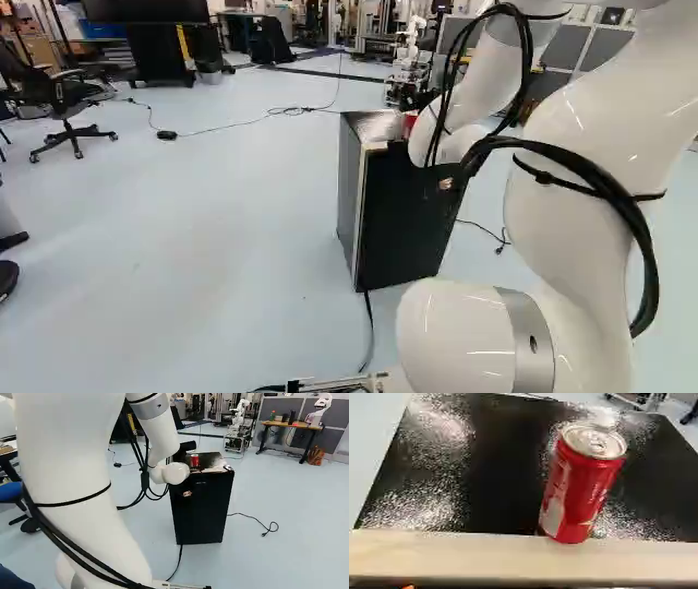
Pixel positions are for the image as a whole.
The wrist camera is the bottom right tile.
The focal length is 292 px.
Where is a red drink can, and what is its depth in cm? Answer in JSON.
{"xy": [582, 483], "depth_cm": 23.6}
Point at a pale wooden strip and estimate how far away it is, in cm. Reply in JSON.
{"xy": [531, 560], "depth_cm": 27.2}
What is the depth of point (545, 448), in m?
0.429
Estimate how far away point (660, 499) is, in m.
0.380
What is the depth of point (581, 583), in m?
0.269
